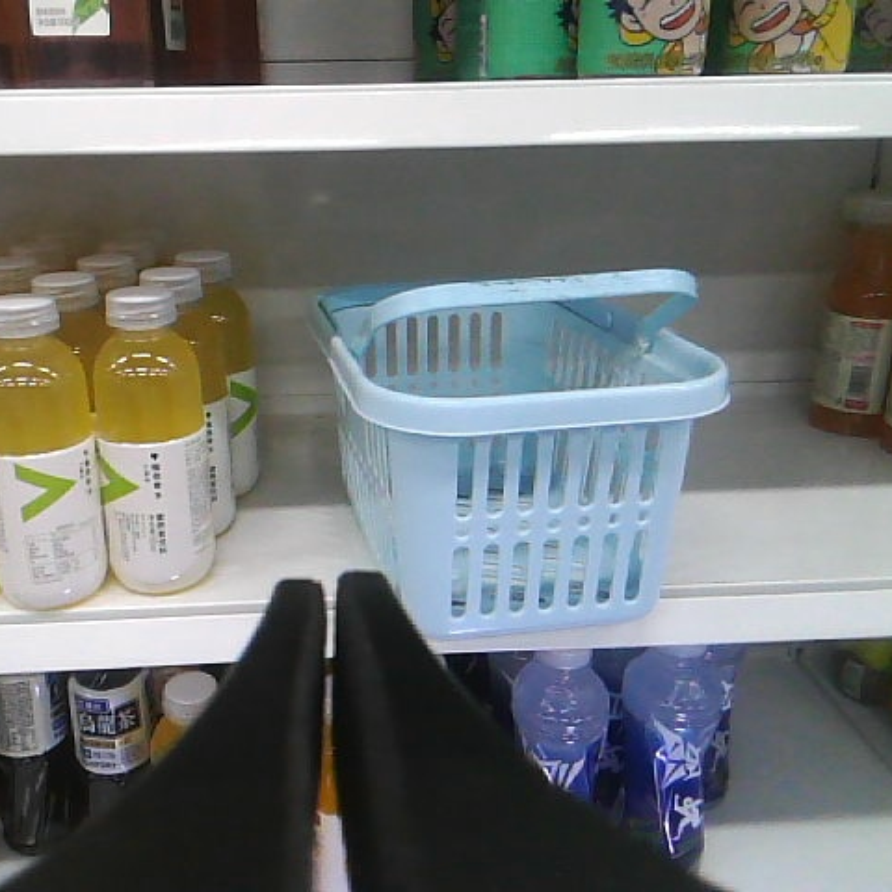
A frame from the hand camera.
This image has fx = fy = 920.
In the left-right direction, the basket is displaced from the claw by 11.5 centimetres right.
Depth-wise, along the approach, the basket lies in front of the fingers by 32.3 centimetres.
